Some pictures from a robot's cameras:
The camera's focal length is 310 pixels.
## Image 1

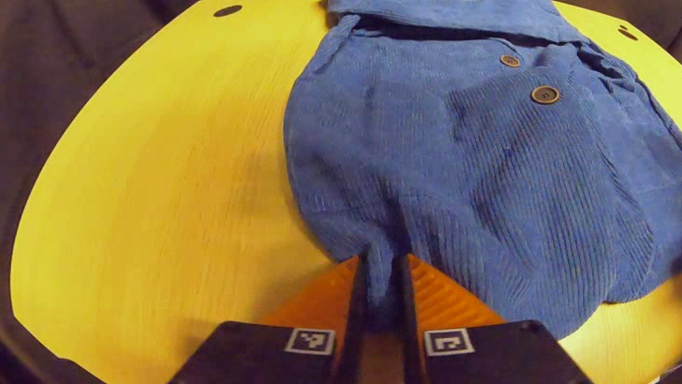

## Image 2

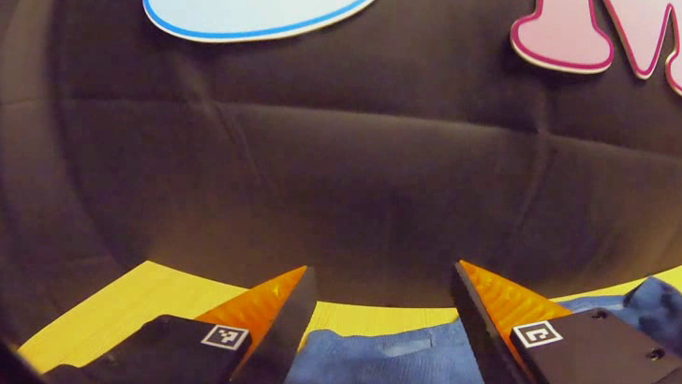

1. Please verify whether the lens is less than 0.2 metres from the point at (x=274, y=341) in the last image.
Yep
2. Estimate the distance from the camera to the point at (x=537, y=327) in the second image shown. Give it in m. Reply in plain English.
Around 0.071 metres.
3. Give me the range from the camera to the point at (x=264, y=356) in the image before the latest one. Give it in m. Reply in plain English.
Around 0.070 metres.
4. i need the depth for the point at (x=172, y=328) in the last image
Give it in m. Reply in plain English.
That's 0.080 metres.
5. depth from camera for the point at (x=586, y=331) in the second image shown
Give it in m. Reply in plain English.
0.060 metres from the camera.
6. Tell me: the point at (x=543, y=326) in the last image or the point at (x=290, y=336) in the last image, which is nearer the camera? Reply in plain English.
It looks like the point at (x=543, y=326) in the last image is nearer.
